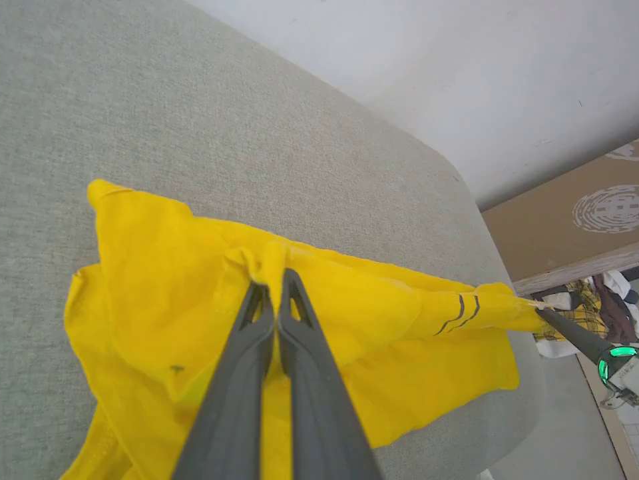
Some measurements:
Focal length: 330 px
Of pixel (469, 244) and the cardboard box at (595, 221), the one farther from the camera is the cardboard box at (595, 221).
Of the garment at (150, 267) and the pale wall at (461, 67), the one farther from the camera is the pale wall.
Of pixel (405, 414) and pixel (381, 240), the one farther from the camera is pixel (381, 240).
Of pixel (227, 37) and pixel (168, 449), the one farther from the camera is pixel (227, 37).
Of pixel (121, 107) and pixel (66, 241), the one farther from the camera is pixel (121, 107).
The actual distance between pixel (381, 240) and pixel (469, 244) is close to 24 centimeters.
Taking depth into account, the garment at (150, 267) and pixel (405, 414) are 22 centimeters apart.
